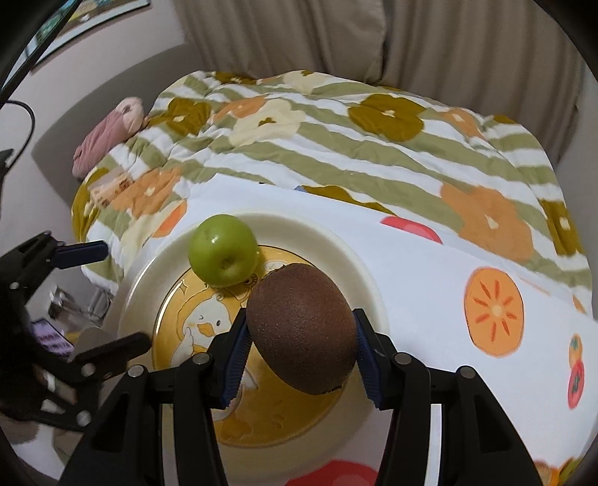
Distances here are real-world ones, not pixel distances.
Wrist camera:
1. How far is the spot at <378, 221> located from the spot at <360, 245>? No need to be exact.
4 centimeters
2. Is the gap between the camera and the spot at <341, 381> smaller than 4 centimeters? (yes/no)
no
3. Of the spot at <360, 245> and the spot at <275, 131>, which is a longer way from the camera?
the spot at <275, 131>
4. Does the gap between the lens and the spot at <455, 294> exceed 10 centimeters? (yes/no)
yes
5. distance the spot at <341, 381> and the spot at <174, 178>
No need to be exact.
69 centimeters
